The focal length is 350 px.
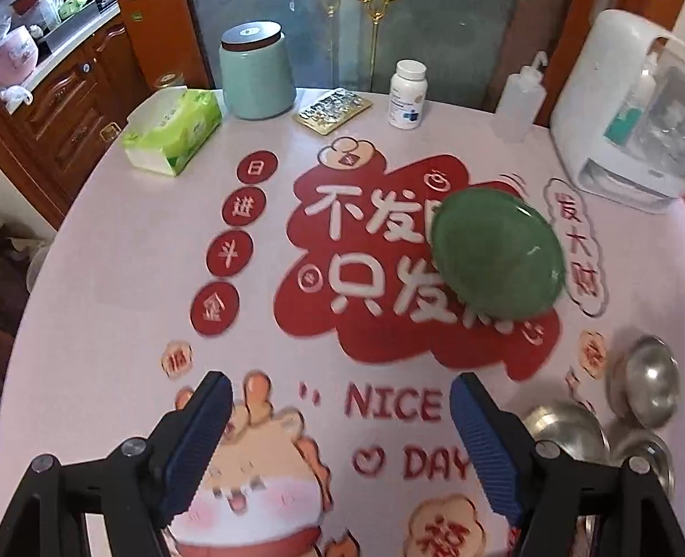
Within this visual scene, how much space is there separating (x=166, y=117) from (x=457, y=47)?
0.467 m

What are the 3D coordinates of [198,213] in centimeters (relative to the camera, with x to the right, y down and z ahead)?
(-18.0, -8.2, 40.9)

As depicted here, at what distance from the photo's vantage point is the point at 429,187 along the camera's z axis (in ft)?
1.417

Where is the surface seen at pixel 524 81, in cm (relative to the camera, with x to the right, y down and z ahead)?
(26.2, -28.5, 39.5)

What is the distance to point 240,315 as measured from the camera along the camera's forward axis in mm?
350

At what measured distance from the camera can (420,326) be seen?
1.141ft

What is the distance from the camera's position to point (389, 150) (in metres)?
0.461

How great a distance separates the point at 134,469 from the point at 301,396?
0.261m

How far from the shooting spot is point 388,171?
1.450 ft

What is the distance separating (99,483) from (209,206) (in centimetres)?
39.9

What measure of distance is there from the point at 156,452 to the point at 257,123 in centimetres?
51.2

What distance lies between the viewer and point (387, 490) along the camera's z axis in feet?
0.901

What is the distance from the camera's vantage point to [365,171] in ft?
1.448

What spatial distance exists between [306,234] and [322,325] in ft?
0.364

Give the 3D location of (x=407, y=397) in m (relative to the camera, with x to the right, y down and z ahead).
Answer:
(0.062, 0.113, 0.315)

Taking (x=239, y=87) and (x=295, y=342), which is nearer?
(x=295, y=342)

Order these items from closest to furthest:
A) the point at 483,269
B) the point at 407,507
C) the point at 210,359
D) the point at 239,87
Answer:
the point at 407,507
the point at 210,359
the point at 483,269
the point at 239,87

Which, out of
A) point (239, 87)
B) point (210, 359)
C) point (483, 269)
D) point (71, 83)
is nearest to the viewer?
point (210, 359)

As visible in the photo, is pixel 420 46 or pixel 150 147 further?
pixel 420 46

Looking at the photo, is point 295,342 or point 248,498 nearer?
point 248,498

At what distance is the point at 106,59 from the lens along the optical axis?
104.3cm

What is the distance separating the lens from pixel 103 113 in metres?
1.152

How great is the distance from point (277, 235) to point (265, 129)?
0.199 metres
